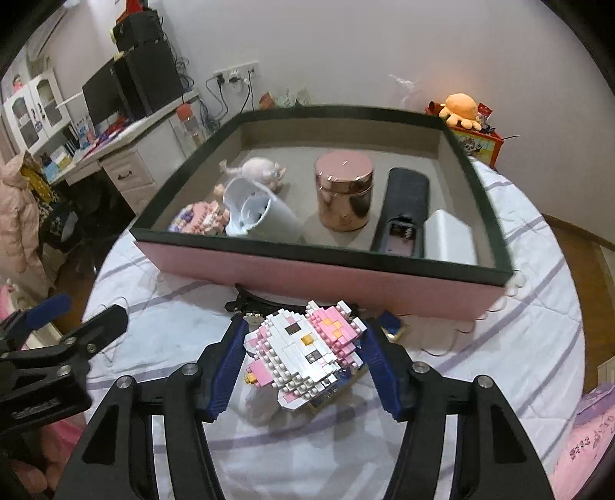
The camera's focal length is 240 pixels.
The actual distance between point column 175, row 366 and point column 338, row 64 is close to 42.6 in.
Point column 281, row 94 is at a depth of 34.5 in.
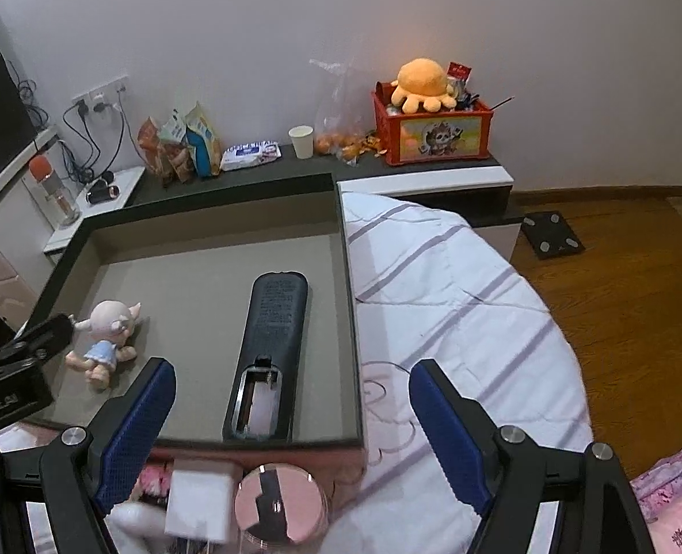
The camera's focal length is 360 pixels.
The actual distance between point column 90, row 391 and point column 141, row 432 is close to 8.4 in.
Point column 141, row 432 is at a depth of 3.0 in.
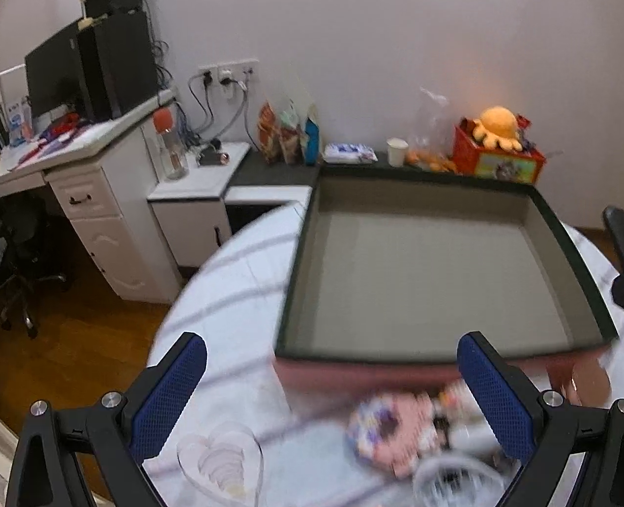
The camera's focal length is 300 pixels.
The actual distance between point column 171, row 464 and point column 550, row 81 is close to 57.6 in.
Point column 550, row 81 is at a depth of 30.2 in.
